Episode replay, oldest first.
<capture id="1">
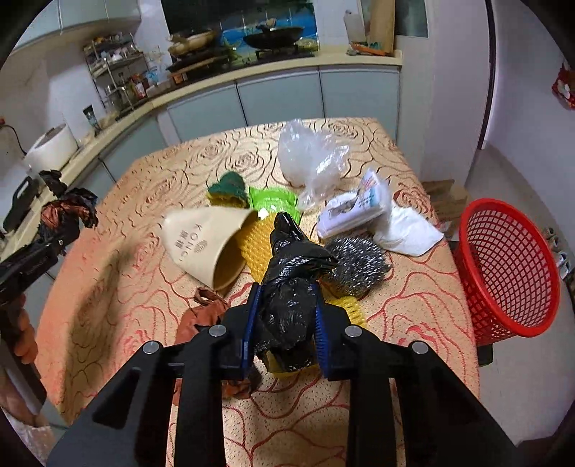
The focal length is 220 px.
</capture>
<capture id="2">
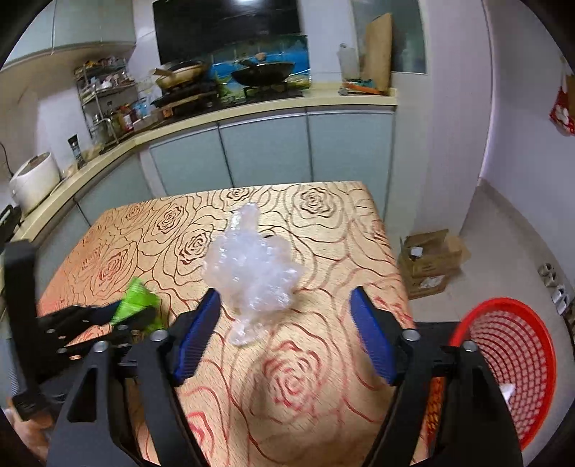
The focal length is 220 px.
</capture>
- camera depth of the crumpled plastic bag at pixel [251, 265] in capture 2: 17.7 cm.
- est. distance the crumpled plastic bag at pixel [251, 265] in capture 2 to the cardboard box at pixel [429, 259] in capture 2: 83.8 cm.
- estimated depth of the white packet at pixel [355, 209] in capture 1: 17.3 cm.
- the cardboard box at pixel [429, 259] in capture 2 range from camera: 75.2 cm.
